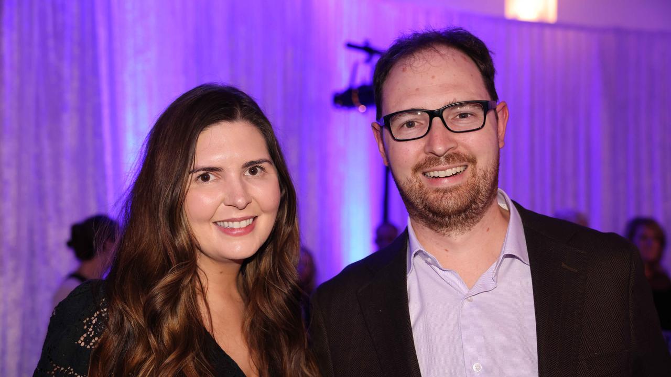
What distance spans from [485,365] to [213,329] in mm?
985

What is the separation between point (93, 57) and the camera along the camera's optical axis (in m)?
5.28

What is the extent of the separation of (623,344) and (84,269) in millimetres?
3566

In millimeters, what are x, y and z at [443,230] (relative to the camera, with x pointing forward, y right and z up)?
(2027, 401, -154)

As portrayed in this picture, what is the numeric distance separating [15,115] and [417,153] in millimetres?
4386

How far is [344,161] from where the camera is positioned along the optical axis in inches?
265

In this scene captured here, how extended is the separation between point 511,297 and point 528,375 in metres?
0.26

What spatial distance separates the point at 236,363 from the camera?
1975 mm

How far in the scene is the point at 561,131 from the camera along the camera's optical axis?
24.5 feet

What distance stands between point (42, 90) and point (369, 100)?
124 inches

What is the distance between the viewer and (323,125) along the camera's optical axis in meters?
6.57

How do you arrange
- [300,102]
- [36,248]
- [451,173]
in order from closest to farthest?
[451,173] < [36,248] < [300,102]

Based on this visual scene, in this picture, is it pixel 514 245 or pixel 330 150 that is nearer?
pixel 514 245

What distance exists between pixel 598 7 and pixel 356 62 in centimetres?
392

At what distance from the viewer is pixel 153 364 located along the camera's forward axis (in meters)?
1.82

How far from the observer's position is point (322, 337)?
2072 mm

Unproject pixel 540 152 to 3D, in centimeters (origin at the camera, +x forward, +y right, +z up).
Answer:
(745, 279, 49)

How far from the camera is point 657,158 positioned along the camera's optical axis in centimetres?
762

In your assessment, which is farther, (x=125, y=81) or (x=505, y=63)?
(x=505, y=63)

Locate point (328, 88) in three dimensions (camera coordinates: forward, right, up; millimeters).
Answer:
(6613, -85, 1212)

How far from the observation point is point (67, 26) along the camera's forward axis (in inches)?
205

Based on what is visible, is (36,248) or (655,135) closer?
(36,248)

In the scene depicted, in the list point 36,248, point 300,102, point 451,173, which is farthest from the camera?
point 300,102
